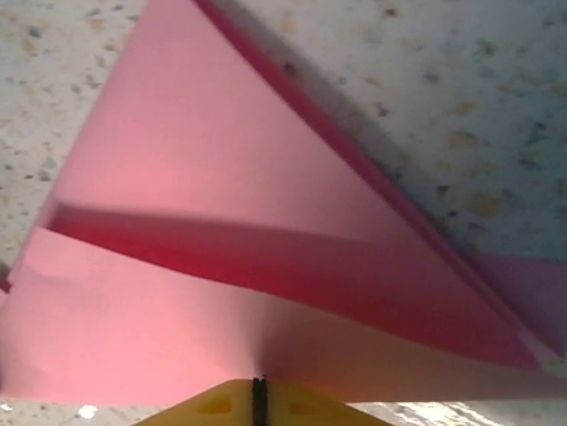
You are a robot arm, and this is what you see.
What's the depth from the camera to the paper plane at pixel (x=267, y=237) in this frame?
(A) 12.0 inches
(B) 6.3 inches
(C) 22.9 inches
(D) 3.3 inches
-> (D)
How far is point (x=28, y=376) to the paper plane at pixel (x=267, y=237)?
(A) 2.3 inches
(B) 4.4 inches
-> (B)
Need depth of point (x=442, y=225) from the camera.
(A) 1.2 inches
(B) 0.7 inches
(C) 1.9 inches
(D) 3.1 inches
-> (D)
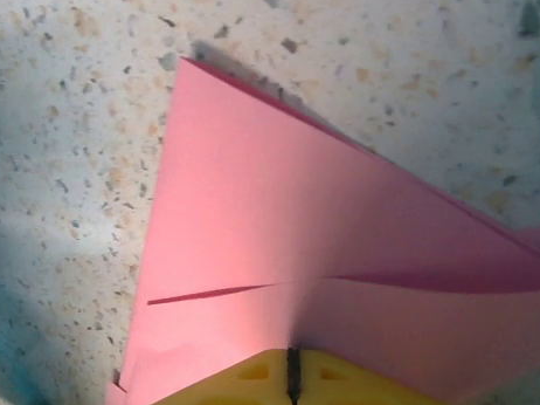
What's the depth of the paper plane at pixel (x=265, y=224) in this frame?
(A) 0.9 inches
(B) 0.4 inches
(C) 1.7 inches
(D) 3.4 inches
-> (D)
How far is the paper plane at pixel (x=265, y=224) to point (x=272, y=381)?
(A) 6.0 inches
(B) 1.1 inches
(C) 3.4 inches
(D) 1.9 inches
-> (B)
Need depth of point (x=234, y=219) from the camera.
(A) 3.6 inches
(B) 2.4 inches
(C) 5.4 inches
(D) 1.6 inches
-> (A)
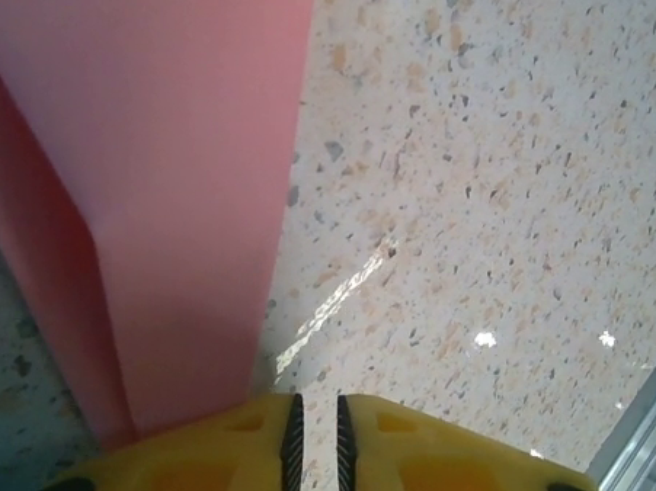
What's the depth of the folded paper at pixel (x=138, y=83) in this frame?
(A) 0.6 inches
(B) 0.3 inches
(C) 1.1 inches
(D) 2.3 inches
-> (D)
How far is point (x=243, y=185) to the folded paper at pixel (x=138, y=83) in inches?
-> 0.7 inches.
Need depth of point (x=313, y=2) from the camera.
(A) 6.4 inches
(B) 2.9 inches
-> (B)
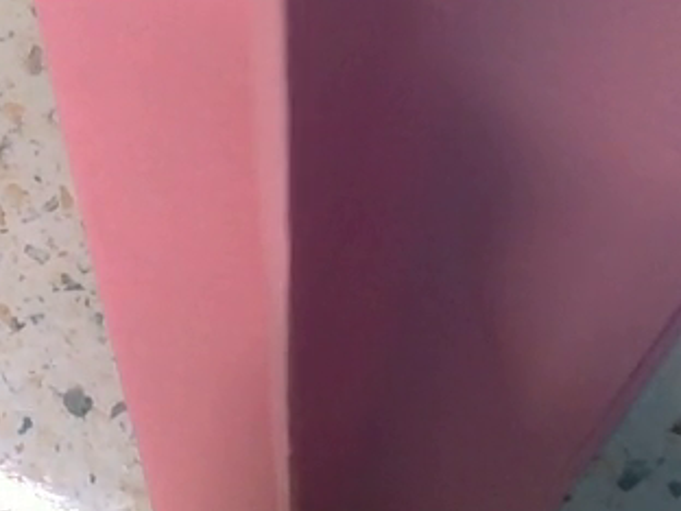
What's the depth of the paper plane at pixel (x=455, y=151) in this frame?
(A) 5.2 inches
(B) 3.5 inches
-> (B)
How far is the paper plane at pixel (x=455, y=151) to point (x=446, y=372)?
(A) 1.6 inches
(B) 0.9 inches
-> (B)
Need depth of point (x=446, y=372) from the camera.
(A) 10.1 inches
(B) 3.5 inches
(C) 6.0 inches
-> (B)
